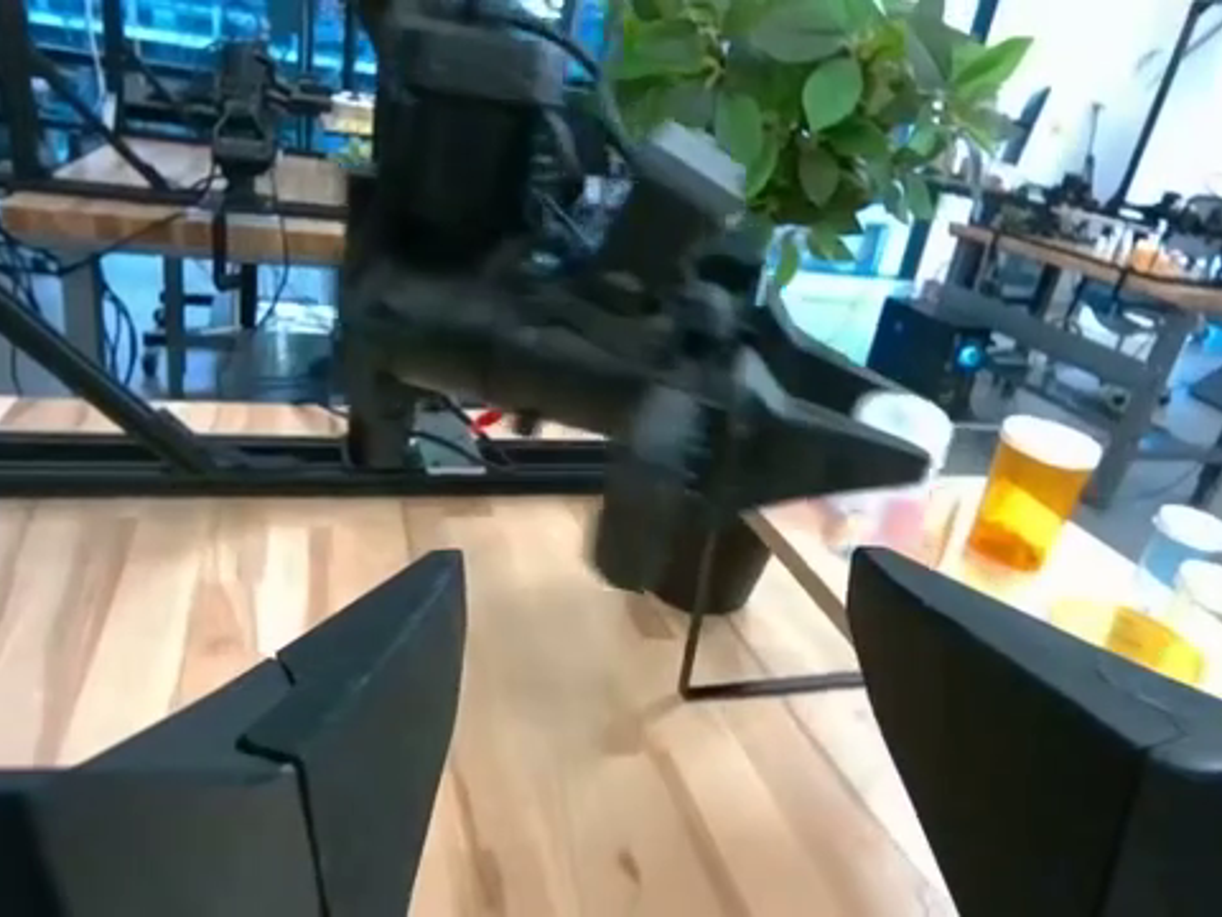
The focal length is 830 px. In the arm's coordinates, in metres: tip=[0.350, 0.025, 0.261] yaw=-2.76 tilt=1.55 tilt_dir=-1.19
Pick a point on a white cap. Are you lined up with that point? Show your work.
White cap: pixel (1200, 531)
Where the gripper would land if lowered vertically: below the picture
Error right in the picture ≈ 0.247 m
Error up in the picture ≈ 0.205 m
Picture right, in the arm's axes = (cos(yaw), sin(yaw)) = (cos(-2.76), sin(-2.76)) = (-0.928, -0.372)
Picture up, in the arm's axes = (-sin(yaw), cos(yaw)) = (0.372, -0.928)
Move = error right × picture right + error up × picture up = 0.247 × (-0.928, -0.372) + 0.205 × (0.372, -0.928) = (-0.153, -0.282) m
Target = tip + move = (0.350, 0.025) + (-0.153, -0.282) = (0.197, -0.257) m
Length of the move = √((-0.153)² + (-0.282)²) = 0.321 m
Lined up (within 0.02 m)? 0.321 ≥ 0.02, so no
